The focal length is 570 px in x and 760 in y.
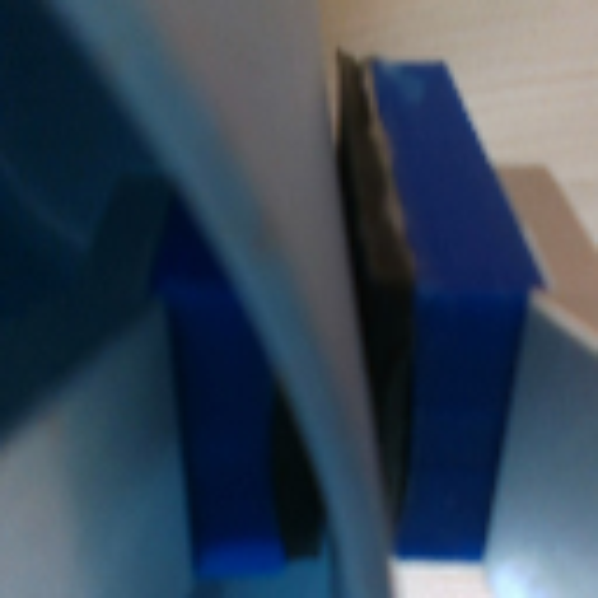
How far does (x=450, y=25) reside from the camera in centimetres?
11.5

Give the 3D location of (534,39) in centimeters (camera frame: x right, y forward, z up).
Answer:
(4.6, 11.5, 3.8)

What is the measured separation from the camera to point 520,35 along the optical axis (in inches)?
4.51

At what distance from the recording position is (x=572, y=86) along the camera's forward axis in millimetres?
117

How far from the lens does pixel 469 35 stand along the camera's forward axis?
0.115 meters

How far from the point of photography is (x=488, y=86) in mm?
117

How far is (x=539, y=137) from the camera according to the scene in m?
0.120

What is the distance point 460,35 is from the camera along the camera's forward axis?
11.5 cm

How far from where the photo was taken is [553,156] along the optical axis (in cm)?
12.2

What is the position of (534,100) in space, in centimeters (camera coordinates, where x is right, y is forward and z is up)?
(4.7, 11.8, 3.0)

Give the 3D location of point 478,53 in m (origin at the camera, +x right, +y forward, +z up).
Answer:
(0.036, 0.115, 0.036)

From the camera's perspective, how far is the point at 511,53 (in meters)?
0.115
